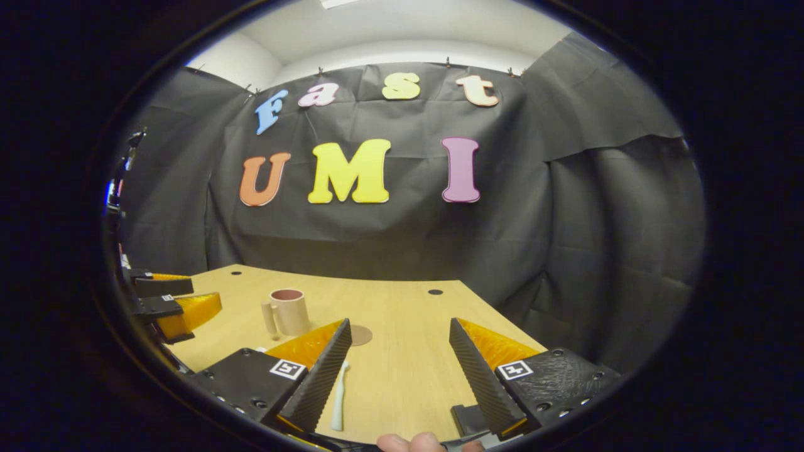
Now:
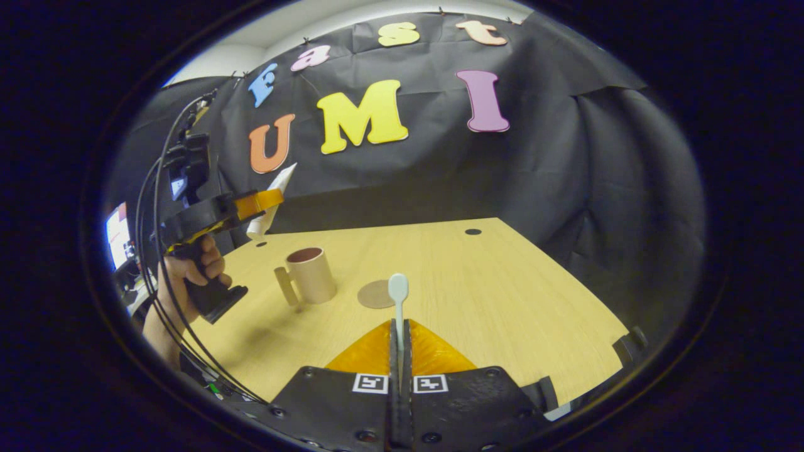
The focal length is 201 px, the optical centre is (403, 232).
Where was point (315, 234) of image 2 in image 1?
[291, 275]
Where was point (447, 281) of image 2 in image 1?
[406, 333]
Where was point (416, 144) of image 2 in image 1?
[394, 208]
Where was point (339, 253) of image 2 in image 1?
[314, 297]
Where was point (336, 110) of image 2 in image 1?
[328, 161]
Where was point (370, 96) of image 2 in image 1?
[362, 154]
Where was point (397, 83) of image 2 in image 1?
[388, 144]
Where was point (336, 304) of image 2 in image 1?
hidden
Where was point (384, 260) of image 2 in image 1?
[353, 310]
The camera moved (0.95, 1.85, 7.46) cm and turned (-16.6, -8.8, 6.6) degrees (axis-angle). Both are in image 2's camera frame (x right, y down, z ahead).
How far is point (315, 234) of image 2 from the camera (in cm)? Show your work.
In image 1: (291, 275)
Lens distortion: too large to triangulate
Depth by eye ≈ 75.0 cm
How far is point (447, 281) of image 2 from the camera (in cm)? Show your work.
In image 1: (406, 333)
Lens distortion: too large to triangulate
Depth by eye ≈ 35.2 cm
